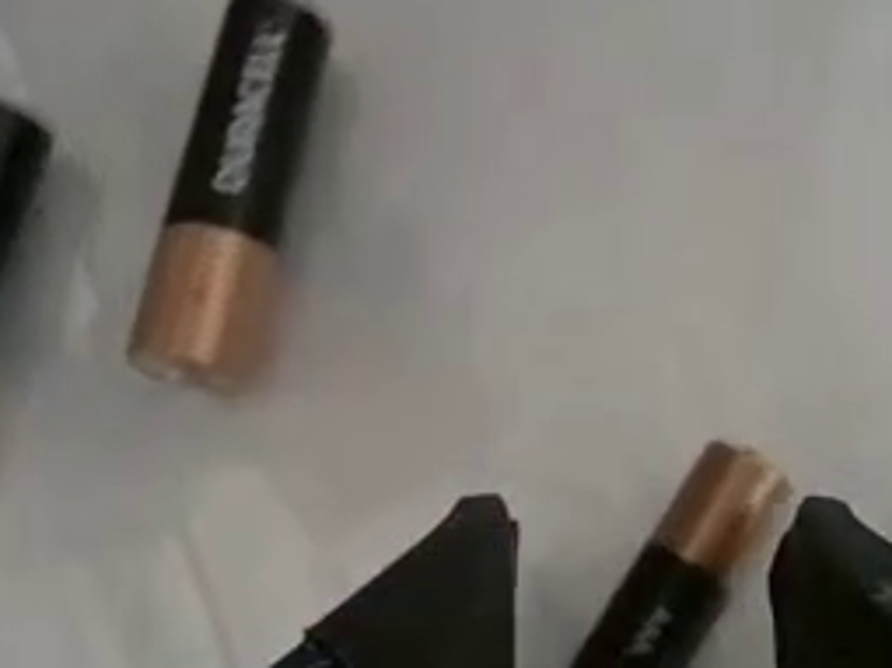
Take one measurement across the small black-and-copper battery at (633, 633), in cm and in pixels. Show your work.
Physical size ≈ 1.0 cm
Opposite edges: (602, 615), (688, 667)
Size in the image = √((688 - 602)² + (667 - 615)²) = 100 px
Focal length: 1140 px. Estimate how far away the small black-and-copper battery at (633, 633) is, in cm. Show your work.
Distance from the camera = focal length · physical size / size in the image = 1140 · 1.0 / 100 = 11.4 cm
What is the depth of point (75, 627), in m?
0.129
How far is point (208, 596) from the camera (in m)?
0.128
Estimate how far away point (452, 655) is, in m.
0.073
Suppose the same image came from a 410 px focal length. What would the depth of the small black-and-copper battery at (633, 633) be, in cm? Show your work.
Distance from the camera = focal length · physical size / size in the image = 410 · 1.0 / 100 = 4.1 cm
